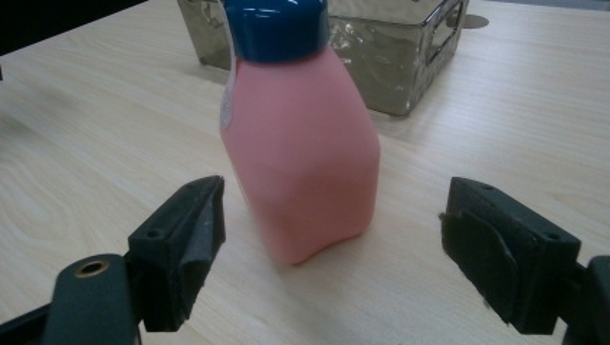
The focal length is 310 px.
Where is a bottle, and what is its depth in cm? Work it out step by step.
Position in the image: (302, 151)
Opposite edges: (224, 145), (360, 95)
Size in pixels = √((360 − 224)² + (145 − 95)²) = 145 px
Physical size ≈ 6.3 cm
Distance = focal length × physical size / size in pixels = 310 × 6.3 / 145 = 13.5 cm
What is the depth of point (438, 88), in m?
0.293
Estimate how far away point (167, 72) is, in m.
0.366
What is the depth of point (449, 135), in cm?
24.6
